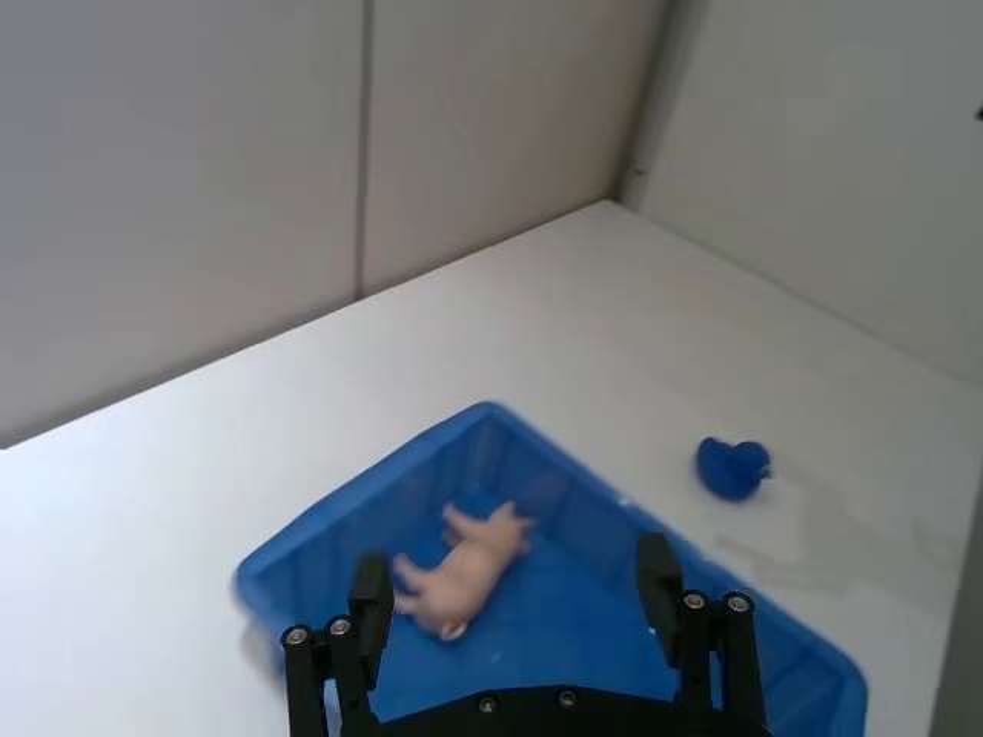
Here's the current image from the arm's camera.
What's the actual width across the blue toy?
49 mm
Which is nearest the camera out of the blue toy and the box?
the box
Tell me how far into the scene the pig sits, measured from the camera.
320 mm
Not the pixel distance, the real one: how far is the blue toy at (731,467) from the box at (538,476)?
158 mm
